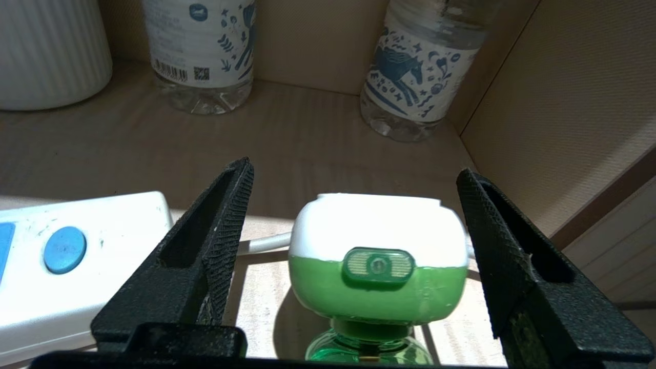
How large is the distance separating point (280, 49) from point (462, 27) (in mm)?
149

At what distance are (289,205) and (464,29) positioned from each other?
0.559 ft

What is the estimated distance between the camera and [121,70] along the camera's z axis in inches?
11.04

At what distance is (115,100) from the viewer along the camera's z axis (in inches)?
10.18

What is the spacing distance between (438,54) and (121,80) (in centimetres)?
25.5

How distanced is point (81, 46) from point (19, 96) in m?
0.05

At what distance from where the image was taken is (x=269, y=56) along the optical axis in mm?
294

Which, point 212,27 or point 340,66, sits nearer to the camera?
point 212,27

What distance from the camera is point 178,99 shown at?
0.26m

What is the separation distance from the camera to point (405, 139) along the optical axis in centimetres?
29.3

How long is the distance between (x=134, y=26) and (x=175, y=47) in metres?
0.08

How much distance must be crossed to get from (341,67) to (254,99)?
0.09 metres

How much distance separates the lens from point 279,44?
0.942 feet

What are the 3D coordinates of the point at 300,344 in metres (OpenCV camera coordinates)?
(-0.014, 0.075, 0.156)

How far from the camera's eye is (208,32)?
0.22 meters

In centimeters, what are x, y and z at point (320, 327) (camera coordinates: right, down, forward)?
(-0.5, 6.9, 16.2)

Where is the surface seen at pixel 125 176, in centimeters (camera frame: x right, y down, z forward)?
(-13.6, -0.7, 21.8)

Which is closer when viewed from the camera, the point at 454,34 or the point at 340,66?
the point at 454,34

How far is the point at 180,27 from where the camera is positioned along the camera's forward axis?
0.712 feet

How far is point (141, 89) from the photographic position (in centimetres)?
27.3
